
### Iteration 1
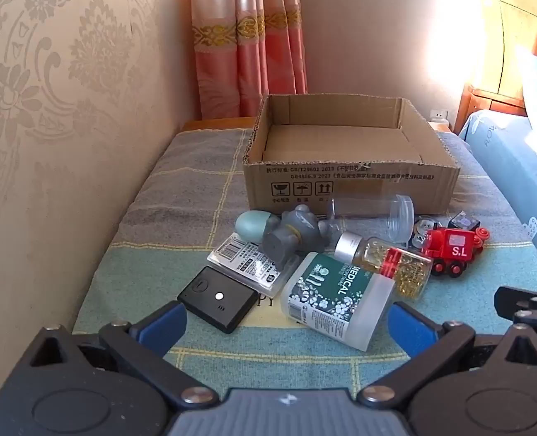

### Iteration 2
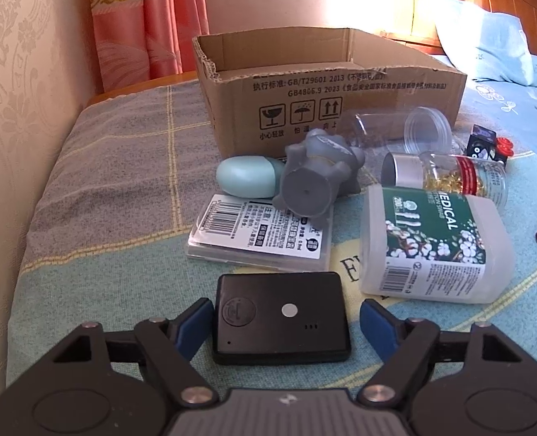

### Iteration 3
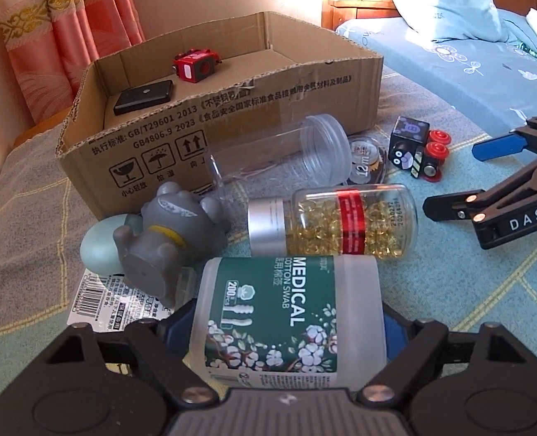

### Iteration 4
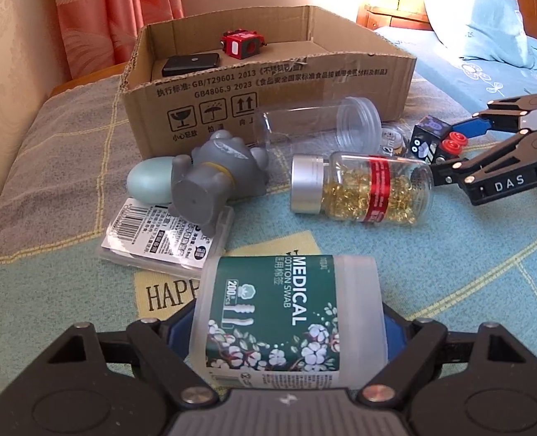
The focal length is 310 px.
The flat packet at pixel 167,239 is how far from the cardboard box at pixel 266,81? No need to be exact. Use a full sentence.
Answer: The vector from the cardboard box at pixel 266,81 to the flat packet at pixel 167,239 has a length of 134 millimetres.
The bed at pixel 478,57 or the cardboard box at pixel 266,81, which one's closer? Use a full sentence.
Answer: In this photo, of the cardboard box at pixel 266,81 and the bed at pixel 478,57, the one closer to the camera is the cardboard box.
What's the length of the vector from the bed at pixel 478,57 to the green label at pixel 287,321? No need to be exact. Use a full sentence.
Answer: The distance from the bed at pixel 478,57 to the green label at pixel 287,321 is 1217 millimetres.
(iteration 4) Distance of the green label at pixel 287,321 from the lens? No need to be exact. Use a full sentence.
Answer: The green label at pixel 287,321 has a depth from the camera of 118 millimetres.
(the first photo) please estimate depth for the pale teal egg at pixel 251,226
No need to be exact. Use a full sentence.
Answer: From where the picture was taken, the pale teal egg at pixel 251,226 is about 326 millimetres away.
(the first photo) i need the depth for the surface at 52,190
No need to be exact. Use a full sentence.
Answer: The depth of the surface at 52,190 is 273 millimetres.
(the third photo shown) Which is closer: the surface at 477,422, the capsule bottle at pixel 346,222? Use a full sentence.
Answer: Out of the surface at 477,422 and the capsule bottle at pixel 346,222, closest to the camera is the surface at 477,422.
